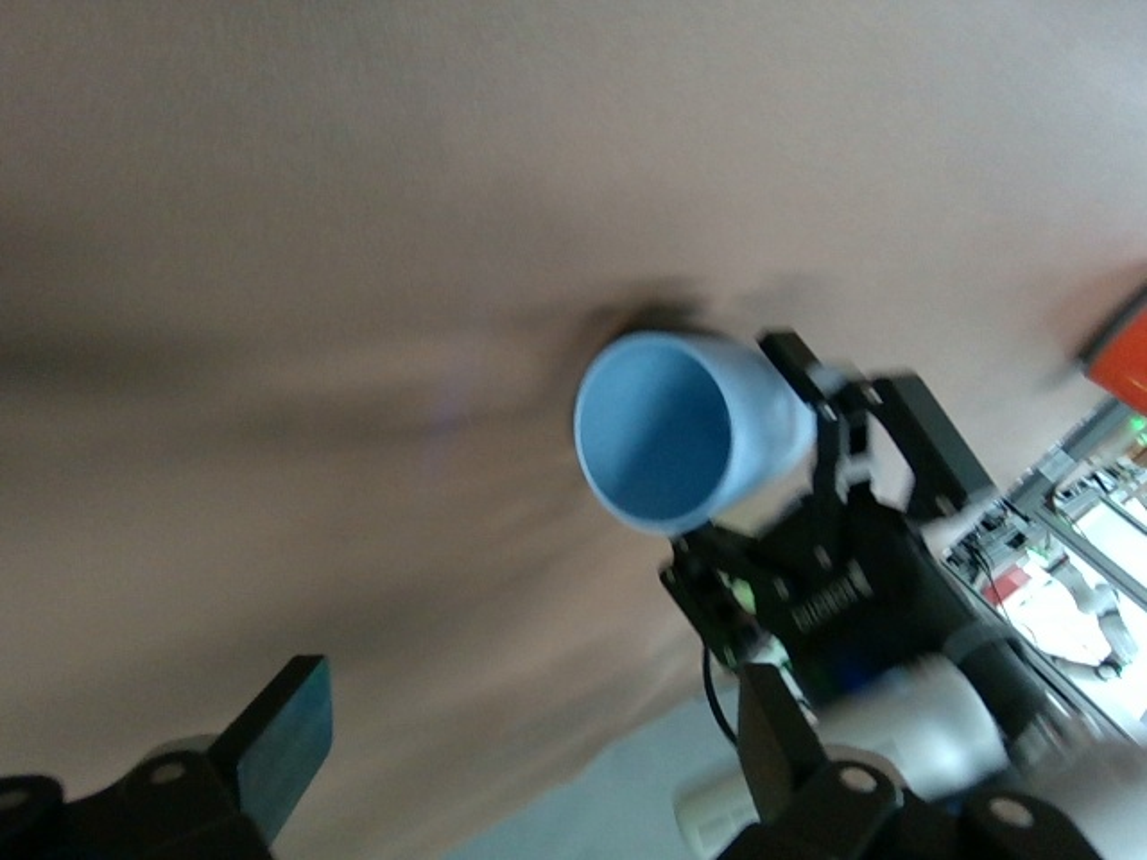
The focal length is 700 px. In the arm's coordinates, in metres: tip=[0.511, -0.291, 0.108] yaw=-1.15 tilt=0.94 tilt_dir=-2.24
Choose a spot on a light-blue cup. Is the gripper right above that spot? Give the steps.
Light-blue cup: pixel (687, 420)
Spot straight below the gripper: (344, 387)
Gap right in the picture ≈ 0.138 m
Gap up in the picture ≈ -0.087 m
Picture right, in the arm's axes = (cos(yaw), sin(yaw)) = (cos(-1.15), sin(-1.15)) = (0.408, -0.913)
Picture up, in the arm's axes = (-sin(yaw), cos(yaw)) = (0.913, 0.408)
Move = gap right × picture right + gap up × picture up = 0.138 × (0.408, -0.913) + (-0.087) × (0.913, 0.408) = (-0.023, -0.161) m
Target = tip + move = (0.511, -0.291) + (-0.023, -0.161) = (0.488, -0.452) m
Distance to move = √((-0.023)² + (-0.161)²) = 0.163 m
Lined up (within 0.02 m)? 0.163 ≥ 0.02, so no
